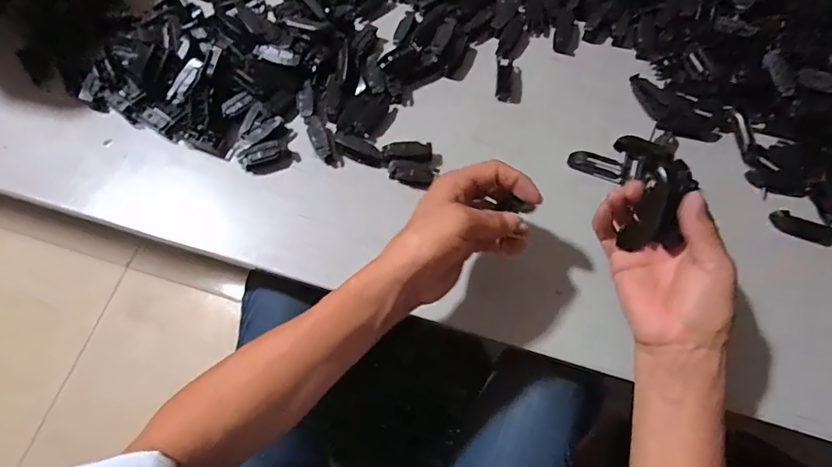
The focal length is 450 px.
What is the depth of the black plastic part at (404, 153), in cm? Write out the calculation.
Endpoints: (381, 151), (432, 151)
Actual size ≈ 5.0 cm
Size in the image = 432 - 381 = 51 px
Depth = focal length × actual size / size in the image = 450 × 5.0 / 51 = 44.1 cm
